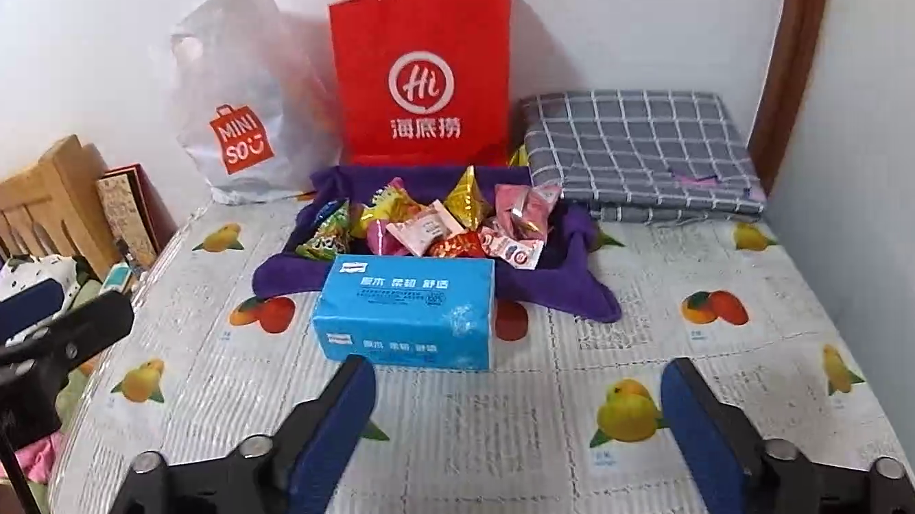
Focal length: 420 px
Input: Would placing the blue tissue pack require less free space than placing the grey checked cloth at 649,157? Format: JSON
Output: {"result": "yes"}
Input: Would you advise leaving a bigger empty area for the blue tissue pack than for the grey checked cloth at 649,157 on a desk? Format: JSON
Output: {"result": "no"}
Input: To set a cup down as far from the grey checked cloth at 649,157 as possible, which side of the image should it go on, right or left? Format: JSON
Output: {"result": "left"}
